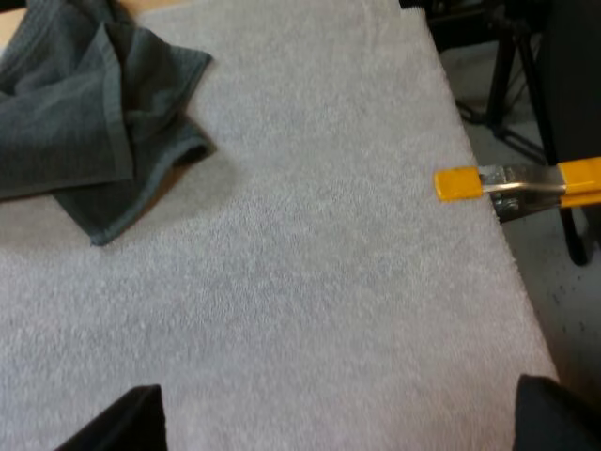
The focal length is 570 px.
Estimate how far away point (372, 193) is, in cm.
42.6
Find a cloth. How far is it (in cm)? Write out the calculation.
Position in the image: (95, 91)
Edge pixels: (56, 198), (139, 28)
Size in the image = √((139 − 56)² + (198 − 28)²) = 189 px
Physical size ≈ 15.2 cm
Distance = focal length × physical size / size in the image = 570 × 15.2 / 189 = 45.8 cm
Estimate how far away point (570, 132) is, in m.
0.810
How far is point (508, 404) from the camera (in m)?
0.363
